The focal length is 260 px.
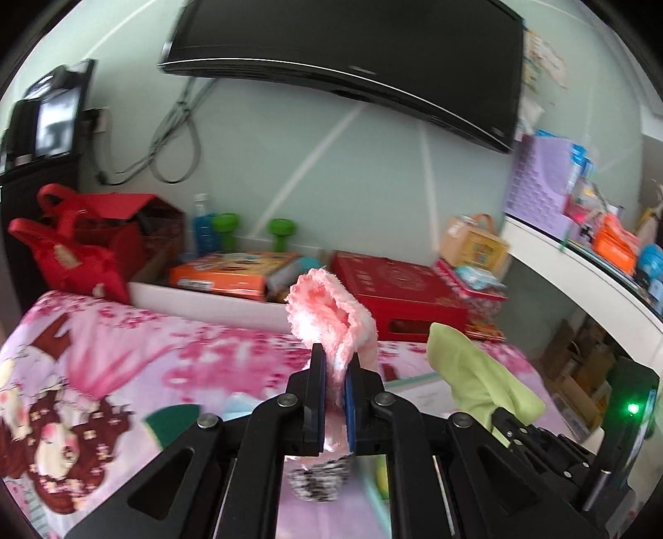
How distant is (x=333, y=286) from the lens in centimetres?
14.4

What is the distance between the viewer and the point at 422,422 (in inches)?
2.52

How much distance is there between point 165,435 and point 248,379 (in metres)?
0.147

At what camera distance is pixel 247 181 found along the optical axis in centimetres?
60.3

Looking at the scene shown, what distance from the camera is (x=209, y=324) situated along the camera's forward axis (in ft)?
1.308

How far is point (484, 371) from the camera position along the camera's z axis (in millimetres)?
195

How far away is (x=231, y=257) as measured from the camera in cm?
54.1

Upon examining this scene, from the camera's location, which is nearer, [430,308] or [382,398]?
[382,398]

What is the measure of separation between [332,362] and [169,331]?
1.165ft

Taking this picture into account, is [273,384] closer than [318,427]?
No

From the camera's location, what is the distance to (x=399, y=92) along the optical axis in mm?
406

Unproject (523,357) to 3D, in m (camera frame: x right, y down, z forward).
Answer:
(0.471, 0.176, 0.473)

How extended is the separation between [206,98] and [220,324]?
567 millimetres

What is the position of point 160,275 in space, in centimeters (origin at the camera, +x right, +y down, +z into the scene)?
(-39.5, -2.4, 49.9)

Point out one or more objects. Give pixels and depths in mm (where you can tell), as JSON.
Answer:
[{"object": "green cloth", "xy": [472, 373], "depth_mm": 210}, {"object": "fluffy pink cloth", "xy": [331, 319], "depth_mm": 126}, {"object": "pink cartoon bedspread", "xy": [103, 353]}]

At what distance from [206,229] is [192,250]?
10.7 cm

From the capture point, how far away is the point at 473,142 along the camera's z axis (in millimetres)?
520

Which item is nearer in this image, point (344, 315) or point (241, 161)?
point (344, 315)
